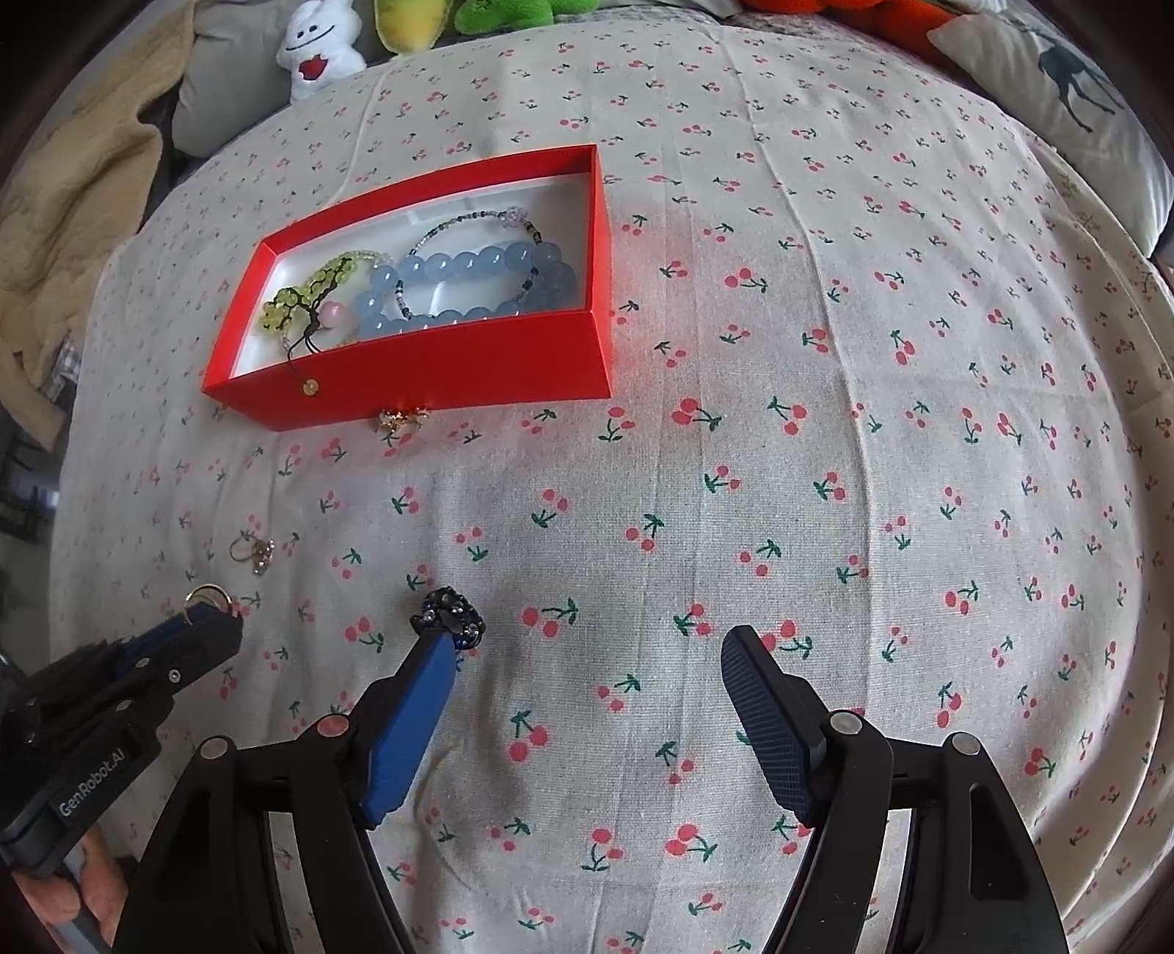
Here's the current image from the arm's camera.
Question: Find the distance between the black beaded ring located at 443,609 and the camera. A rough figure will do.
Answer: The camera's distance to the black beaded ring located at 443,609 comes out to 15cm.

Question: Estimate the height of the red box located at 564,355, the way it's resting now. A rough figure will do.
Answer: The red box located at 564,355 rises 5cm from the table.

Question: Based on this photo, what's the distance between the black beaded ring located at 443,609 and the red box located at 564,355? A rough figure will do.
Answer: The real-world distance between the black beaded ring located at 443,609 and the red box located at 564,355 is approximately 9cm.

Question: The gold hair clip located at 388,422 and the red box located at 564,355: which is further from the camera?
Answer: In terms of distance to the camera, between the gold hair clip located at 388,422 and the red box located at 564,355 the larger belongs to the gold hair clip.

